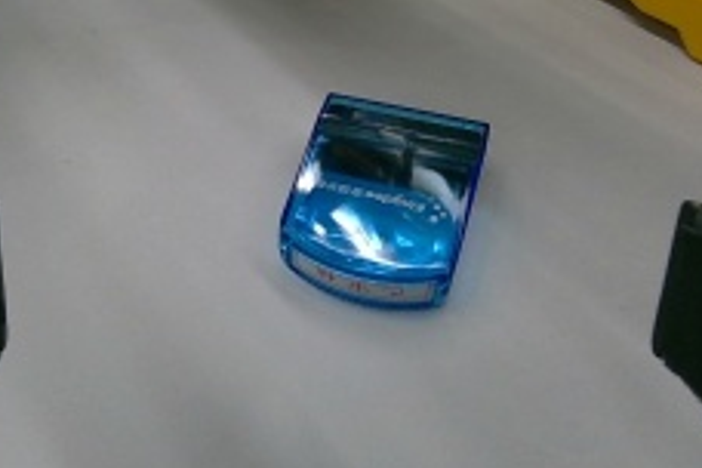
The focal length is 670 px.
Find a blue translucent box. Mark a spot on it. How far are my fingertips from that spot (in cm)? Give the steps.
Where the fingertips would meet: pixel (313, 205), depth ≈ 11.2 cm
Blue translucent box: pixel (383, 195), depth ≈ 18.1 cm
Forward = object depth − fingertip depth = 18.1 − 11.2 = 6.9 cm
Right of the fingertips ≈ 2.4 cm
Down from the fingertips ≈ 0.1 cm
Distance = √(forward² + right² + down²) = √(6.9² + 2.4² + 0.1²) = 7.3 cm
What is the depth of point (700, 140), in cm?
21.3
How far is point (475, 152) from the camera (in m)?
0.188
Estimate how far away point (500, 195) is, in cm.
20.3
